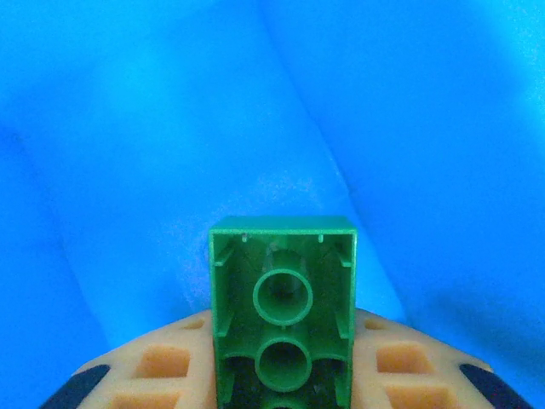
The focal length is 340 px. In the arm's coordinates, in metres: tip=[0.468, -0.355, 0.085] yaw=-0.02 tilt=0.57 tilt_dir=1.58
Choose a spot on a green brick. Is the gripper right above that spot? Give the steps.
Green brick: at (283, 282)
Going straight down, the gripper lands at: (281, 330)
Gap right in the image ≈ 0.001 m
Gap up in the image ≈ 0.015 m
Image right, in the arm's axes = (cos(yaw), sin(yaw)) = (cos(-0.02), sin(-0.02)) = (1.000, -0.020)
Image up, in the arm's axes = (-sin(yaw), cos(yaw)) = (0.020, 1.000)
Move = gap right × image right + gap up × image up = 0.001 × (1.000, -0.020) + 0.015 × (0.020, 1.000) = (0.001, 0.015) m
New position = tip + move = (0.468, -0.355) + (0.001, 0.015) = (0.469, -0.340) m
Distance to move = √(0.001² + 0.015²) = 0.015 m
Lined up (within 0.02 m)? 0.015 < 0.02, so yes
